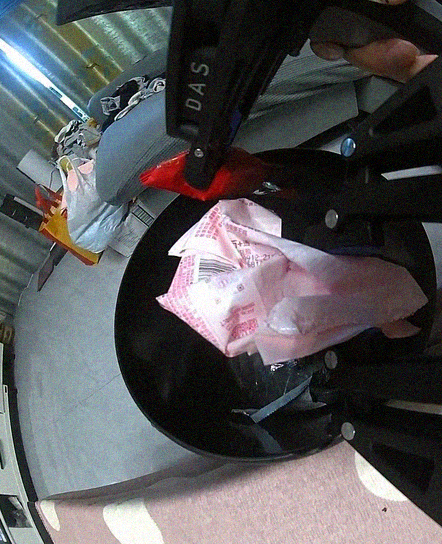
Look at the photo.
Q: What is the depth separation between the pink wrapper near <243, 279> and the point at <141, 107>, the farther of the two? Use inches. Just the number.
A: 23
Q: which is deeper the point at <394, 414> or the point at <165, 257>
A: point at <165, 257>
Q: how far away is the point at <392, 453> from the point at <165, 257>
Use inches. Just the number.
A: 8
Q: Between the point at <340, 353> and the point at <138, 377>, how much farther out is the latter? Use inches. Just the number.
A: 3
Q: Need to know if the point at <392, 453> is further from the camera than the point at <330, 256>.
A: no
